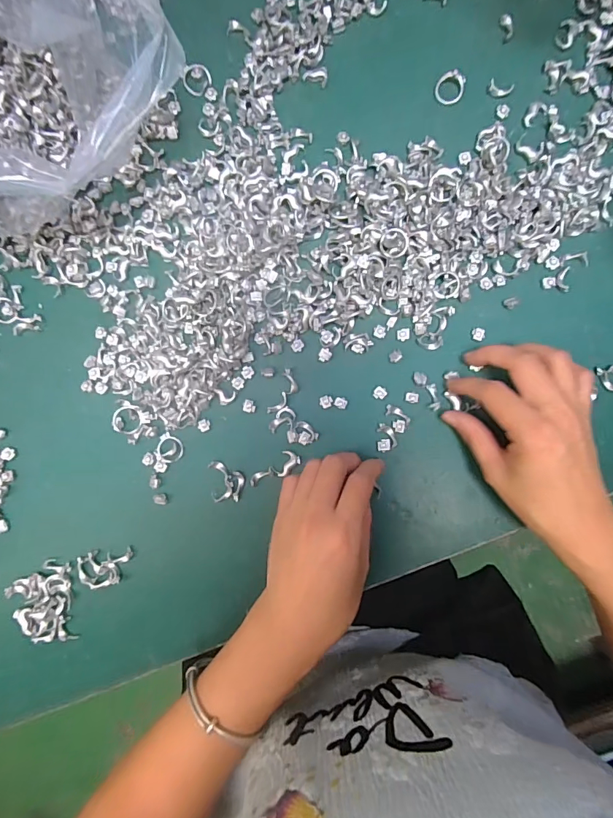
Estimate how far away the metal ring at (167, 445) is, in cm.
32.4
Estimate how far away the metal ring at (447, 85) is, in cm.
32.8
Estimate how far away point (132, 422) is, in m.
0.32
